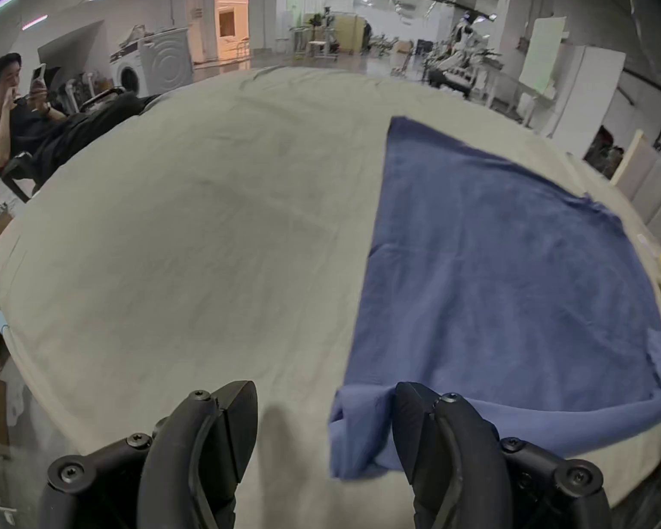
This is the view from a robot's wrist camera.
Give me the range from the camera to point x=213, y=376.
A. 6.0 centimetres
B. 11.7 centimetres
B
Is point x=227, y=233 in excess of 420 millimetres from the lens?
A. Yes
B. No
B
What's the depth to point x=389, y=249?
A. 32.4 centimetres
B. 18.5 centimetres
B
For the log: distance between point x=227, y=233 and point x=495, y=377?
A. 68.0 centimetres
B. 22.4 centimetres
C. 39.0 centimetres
B
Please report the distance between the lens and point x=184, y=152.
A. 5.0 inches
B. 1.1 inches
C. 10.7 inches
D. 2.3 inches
C
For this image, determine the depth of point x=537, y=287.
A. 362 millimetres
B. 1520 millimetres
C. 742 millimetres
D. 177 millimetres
D
